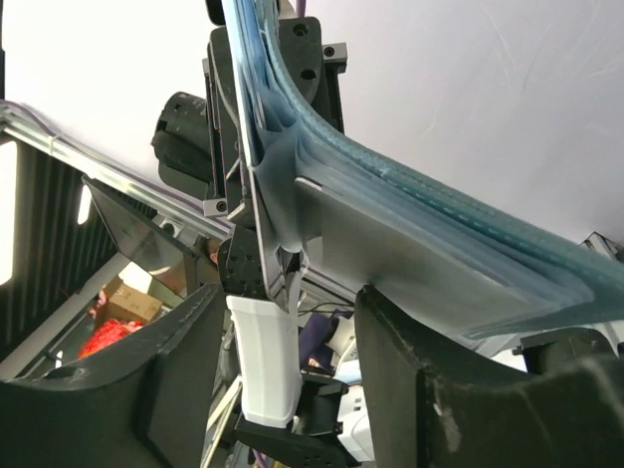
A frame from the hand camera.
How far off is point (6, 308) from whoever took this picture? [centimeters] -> 334.2
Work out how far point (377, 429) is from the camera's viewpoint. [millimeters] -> 109
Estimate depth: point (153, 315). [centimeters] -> 401.3
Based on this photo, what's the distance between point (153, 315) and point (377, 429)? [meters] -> 4.251
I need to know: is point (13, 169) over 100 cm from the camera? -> yes
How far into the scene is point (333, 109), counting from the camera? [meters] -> 0.222
